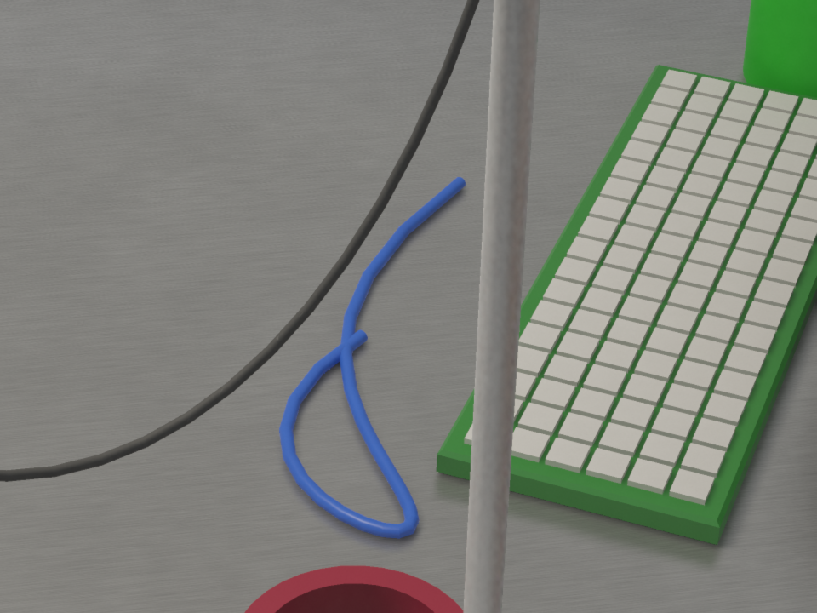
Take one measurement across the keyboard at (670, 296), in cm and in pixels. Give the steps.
True size: about 13.0 cm
Opposite edges: (545, 263), (803, 331)
Size in the image = sqrt((803 - 545)^2 + (331 - 263)^2) = 267 px
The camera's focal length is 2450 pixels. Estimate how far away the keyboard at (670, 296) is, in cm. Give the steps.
Depth = focal length * true size / size in the image = 2450 * 13.0 / 267 = 119.3 cm
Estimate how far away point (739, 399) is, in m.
1.125
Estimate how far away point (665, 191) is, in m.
1.255
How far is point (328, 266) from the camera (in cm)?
122.5
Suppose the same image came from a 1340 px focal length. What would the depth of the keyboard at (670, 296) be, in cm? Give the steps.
Depth = focal length * true size / size in the image = 1340 * 13.0 / 267 = 65.2 cm
